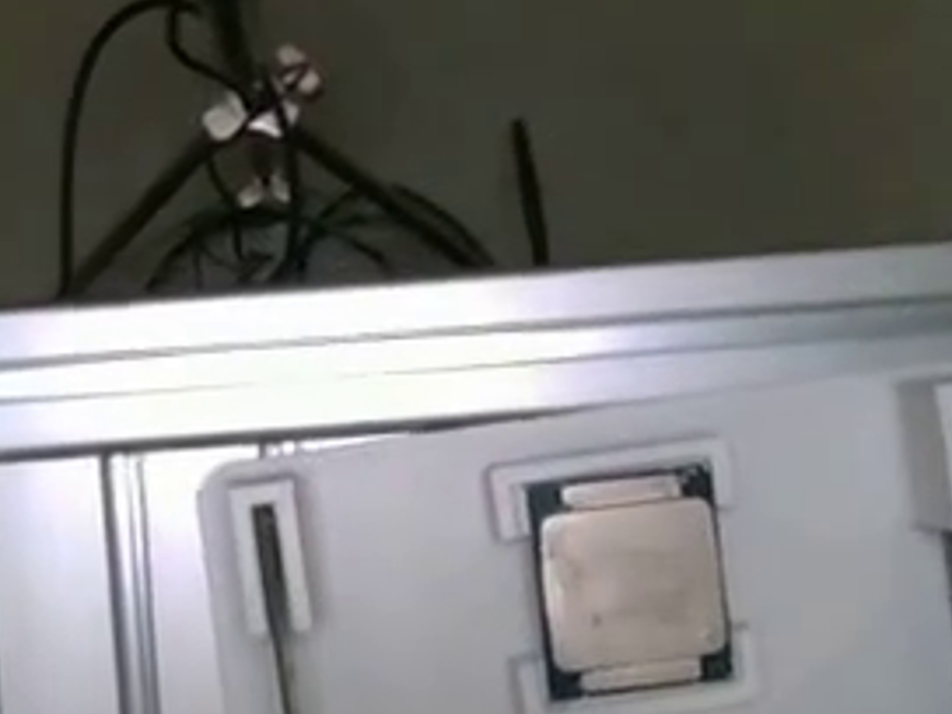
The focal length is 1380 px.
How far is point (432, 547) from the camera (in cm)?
33.7
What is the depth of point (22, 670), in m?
0.341
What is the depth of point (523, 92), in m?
1.222
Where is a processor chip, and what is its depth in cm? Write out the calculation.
Position in the image: (621, 544)
Edges: (617, 478), (642, 686)
Apparent size = sqrt((642 - 617)**2 + (686 - 478)**2) = 209 px
Actual size ~ 5.0 cm
Depth = focal length * actual size / apparent size = 1380 * 5.0 / 209 = 33.0 cm
